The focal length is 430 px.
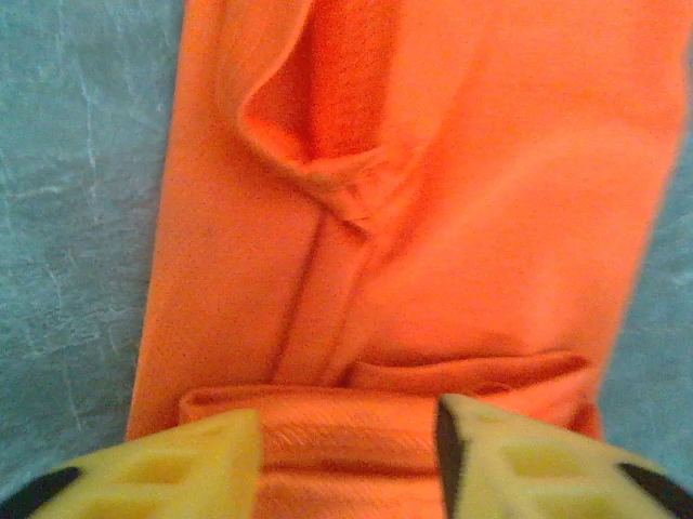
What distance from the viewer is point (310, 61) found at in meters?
0.101

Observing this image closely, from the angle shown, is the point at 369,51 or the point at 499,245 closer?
the point at 369,51

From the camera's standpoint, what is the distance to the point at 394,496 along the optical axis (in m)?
0.109

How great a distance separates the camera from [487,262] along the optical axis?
0.459 ft

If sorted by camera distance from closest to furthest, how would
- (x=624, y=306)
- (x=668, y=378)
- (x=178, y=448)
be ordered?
(x=178, y=448) < (x=624, y=306) < (x=668, y=378)

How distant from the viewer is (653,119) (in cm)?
17.2

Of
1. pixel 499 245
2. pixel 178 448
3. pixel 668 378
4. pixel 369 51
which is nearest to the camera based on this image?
pixel 178 448

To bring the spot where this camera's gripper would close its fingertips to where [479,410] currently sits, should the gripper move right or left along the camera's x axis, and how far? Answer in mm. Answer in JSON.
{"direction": "right", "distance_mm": 26}

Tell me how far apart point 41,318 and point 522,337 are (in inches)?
5.51

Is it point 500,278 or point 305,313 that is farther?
point 500,278

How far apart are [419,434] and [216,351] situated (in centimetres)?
5.6

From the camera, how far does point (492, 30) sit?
0.430 feet

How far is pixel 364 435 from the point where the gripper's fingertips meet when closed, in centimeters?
1.5

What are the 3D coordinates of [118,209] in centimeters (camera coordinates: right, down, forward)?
(-5.1, -1.2, 9.7)

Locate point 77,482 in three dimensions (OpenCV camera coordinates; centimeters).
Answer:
(-3.8, 3.2, 6.2)

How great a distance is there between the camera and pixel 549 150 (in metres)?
0.141

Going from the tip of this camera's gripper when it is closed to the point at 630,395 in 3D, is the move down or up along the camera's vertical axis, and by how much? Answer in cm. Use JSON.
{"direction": "down", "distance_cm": 3.1}

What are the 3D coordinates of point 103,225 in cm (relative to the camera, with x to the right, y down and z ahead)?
(-5.4, -0.8, 9.6)

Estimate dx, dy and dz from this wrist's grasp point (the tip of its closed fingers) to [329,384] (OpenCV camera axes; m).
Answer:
(-0.004, -0.001, 0.021)

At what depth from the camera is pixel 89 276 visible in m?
0.095

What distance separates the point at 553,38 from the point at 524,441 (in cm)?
13.7

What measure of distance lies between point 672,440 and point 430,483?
20.4 centimetres

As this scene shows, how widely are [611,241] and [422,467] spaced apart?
12.4cm

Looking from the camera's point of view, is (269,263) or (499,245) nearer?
(269,263)

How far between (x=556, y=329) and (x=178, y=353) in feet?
0.433

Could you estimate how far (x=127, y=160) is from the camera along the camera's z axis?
0.096 m

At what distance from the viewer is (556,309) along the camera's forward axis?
157 mm
